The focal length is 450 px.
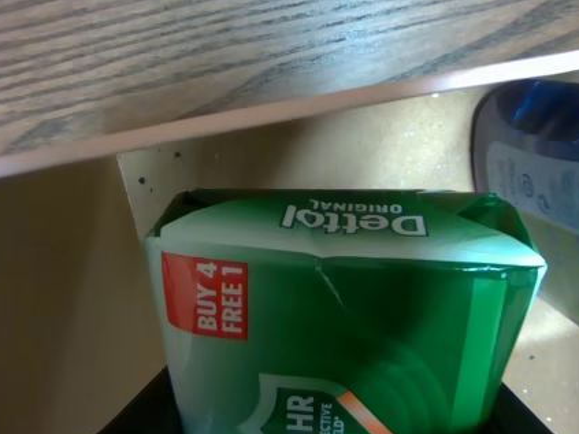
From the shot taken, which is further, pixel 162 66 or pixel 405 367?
pixel 162 66

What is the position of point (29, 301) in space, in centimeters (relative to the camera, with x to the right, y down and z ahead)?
(-5.5, 1.8, 10.0)

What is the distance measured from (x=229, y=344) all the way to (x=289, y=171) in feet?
0.348

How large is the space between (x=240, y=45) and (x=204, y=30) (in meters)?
0.013

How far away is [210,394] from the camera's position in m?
0.065

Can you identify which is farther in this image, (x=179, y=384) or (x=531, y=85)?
(x=531, y=85)

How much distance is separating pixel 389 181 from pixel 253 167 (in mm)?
50

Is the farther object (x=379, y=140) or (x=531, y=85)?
(x=379, y=140)

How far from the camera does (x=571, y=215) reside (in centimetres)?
10.3

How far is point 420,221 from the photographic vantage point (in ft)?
0.220

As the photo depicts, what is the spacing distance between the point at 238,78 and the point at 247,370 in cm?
11.6

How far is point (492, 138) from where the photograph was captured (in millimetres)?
142

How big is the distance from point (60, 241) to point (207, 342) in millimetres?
71

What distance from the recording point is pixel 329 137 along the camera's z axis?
0.159m

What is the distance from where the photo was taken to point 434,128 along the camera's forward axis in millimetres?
158

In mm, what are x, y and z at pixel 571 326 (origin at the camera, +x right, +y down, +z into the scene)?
(120, 47, 176)

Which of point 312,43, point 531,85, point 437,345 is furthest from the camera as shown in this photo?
point 312,43

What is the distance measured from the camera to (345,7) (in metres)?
0.150

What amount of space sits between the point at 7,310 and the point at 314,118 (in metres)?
0.104

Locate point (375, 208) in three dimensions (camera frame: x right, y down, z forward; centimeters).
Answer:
(1.4, -0.1, 7.1)

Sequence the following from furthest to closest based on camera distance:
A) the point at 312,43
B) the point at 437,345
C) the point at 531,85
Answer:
the point at 312,43 → the point at 531,85 → the point at 437,345

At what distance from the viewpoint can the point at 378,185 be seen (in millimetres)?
163

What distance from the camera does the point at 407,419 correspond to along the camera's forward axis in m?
0.063
